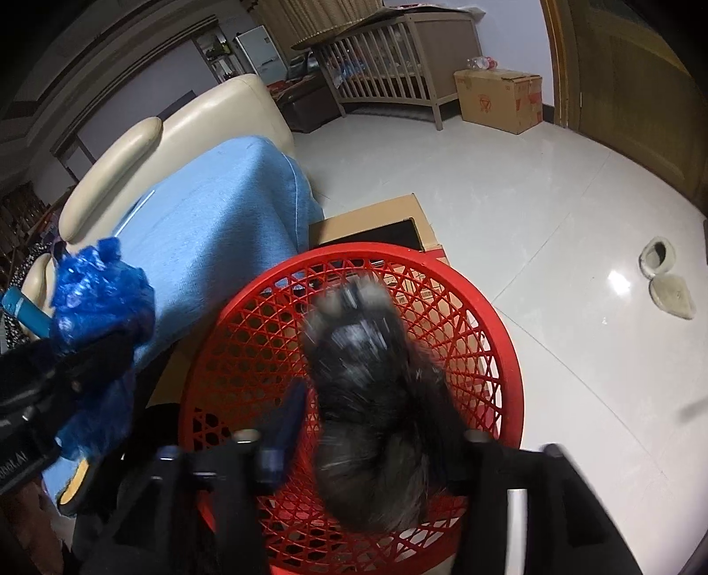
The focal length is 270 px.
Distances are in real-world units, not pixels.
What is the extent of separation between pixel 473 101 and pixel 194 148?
1.598 metres

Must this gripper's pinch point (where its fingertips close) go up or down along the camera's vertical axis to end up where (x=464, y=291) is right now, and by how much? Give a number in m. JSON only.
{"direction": "up", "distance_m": 0.048}

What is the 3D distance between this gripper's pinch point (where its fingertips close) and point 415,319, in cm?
10.9

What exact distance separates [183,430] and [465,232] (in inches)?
38.77

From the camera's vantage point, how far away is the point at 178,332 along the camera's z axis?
6.89 inches

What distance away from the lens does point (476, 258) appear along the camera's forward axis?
0.831 m

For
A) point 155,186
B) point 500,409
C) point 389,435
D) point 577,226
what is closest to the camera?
point 389,435

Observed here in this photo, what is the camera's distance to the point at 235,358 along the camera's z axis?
0.711 feet

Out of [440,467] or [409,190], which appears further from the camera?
[409,190]

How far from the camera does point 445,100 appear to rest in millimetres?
1275

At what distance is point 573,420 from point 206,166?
1005mm

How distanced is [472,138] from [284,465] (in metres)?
1.747

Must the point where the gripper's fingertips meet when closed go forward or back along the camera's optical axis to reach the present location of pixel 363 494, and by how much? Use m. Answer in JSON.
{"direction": "back", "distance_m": 0.055}

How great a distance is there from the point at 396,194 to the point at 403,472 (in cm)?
123.6

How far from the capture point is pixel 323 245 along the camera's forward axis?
0.417m

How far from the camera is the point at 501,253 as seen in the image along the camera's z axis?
80.8 cm

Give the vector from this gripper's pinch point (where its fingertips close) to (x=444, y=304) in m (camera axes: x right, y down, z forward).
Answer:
(0.062, -0.041, 0.065)

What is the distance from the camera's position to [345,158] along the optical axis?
1.550m

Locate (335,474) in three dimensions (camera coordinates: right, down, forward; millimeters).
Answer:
(-7, 53, 76)

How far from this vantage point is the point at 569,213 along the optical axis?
793 millimetres

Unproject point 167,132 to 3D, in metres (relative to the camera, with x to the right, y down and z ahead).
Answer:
(-0.603, -0.563, 0.557)

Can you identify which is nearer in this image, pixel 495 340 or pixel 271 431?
pixel 271 431

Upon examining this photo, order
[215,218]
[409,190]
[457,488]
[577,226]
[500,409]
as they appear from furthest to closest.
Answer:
[409,190] > [577,226] > [215,218] > [500,409] > [457,488]

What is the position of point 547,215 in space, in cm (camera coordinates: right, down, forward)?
(74.0, -37.3, 82.6)

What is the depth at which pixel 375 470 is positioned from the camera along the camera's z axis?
0.078m

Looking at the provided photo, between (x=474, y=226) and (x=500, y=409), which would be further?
(x=474, y=226)

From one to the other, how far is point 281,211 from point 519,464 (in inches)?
13.21
